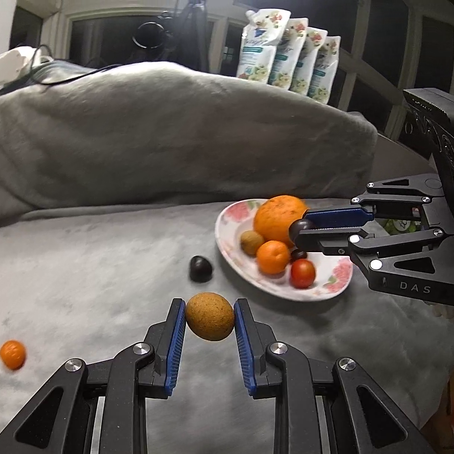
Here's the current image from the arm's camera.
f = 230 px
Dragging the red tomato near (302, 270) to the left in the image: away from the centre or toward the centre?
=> toward the centre
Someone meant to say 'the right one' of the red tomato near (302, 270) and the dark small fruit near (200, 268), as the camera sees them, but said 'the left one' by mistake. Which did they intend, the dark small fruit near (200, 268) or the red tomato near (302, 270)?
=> the red tomato
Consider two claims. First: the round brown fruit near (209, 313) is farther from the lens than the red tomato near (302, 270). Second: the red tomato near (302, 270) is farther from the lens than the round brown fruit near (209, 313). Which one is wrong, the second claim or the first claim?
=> the first claim
